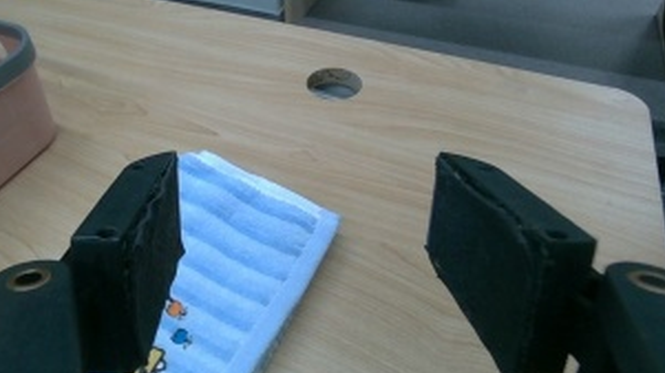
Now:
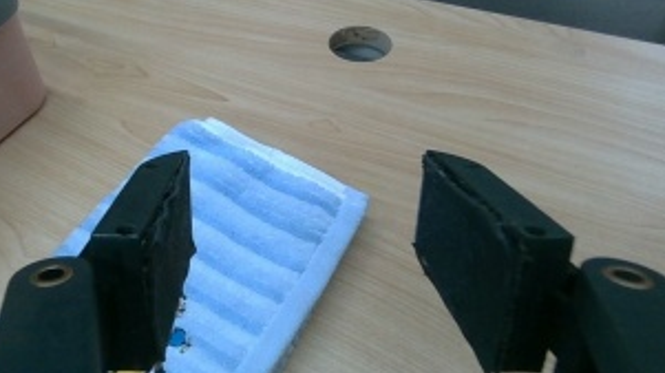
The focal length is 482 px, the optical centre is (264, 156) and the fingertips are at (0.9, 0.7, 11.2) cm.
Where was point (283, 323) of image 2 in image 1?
[269, 322]
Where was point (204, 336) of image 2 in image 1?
[203, 334]
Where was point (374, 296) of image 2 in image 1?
[345, 300]
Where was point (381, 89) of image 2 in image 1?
[352, 124]
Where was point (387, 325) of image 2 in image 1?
[357, 324]
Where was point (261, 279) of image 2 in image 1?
[250, 286]
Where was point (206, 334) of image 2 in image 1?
[205, 332]
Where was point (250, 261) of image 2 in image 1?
[240, 272]
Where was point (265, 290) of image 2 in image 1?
[254, 295]
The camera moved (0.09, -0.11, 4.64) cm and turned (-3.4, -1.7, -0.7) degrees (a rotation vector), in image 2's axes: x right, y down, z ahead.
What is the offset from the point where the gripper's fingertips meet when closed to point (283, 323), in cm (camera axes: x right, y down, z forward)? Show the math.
Match in image 1: (269, 322)
Lens distortion: small
Without the rotation = (269, 322) rotated by (3.4, 1.7, 0.7) degrees = (281, 291)
Shift in y = 291 - 323 = -32 px
Pixels from centre = 291 - 156 = 135 px
Depth = (focal length * move down - pixels from centre * move ahead) / shift = (482 * (-0.11) - 135 * 4.64) / (-32) = (-53.02 - 626.4) / (-32) = -679.42 / (-32) = 21.2 cm
Right of the camera = (x - centre x) * depth / focal length = (283 - 264) * 21.2 / 482 = 0.8 cm
Down from the camera = (y - centre y) * depth / focal length = (323 - 156) * 21.2 / 482 = 7.3 cm
From the fingertips = (right, down, depth) - fingertips = (0.8, 7.3, 21.2) - (0.9, 0.7, 11.2) = (-0.1, 6.6, 10.0) cm
Would closing now pinch that exact spot? no
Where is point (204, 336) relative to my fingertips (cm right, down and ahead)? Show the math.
Match in image 1: (203, 334)
Lens distortion: small
Without the rotation = (203, 334) rotated by (3.4, 1.7, 0.7) degrees = (217, 301)
Shift in y = 301 - 336 = -35 px
Pixels from centre = 301 - 156 = 145 px
Depth = (focal length * move down - pixels from centre * move ahead) / shift = (482 * (-0.11) - 145 * 4.64) / (-35) = (-53.02 - 672.8) / (-35) = -725.82 / (-35) = 20.7 cm
Right of the camera = (x - centre x) * depth / focal length = (204 - 264) * 20.7 / 482 = -2.6 cm
Down from the camera = (y - centre y) * depth / focal length = (336 - 156) * 20.7 / 482 = 7.7 cm
From the fingertips = (right, down, depth) - fingertips = (-2.6, 7.7, 20.7) - (0.9, 0.7, 11.2) = (-3.5, 7.0, 9.5) cm
Would closing now pinch that exact spot? no
